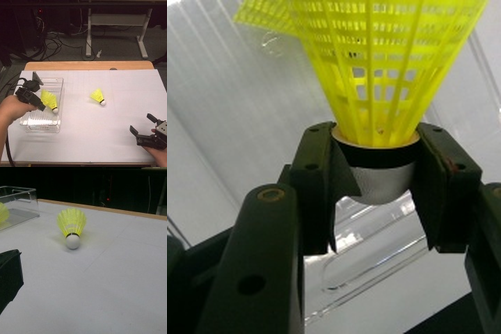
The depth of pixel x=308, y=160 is 0.08m.
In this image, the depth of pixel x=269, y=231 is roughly 0.06m.
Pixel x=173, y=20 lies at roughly 0.18m from the camera.
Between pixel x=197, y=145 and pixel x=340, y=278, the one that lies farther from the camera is pixel x=340, y=278.
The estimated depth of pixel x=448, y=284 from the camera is 0.24m.
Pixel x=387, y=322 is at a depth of 0.24m.
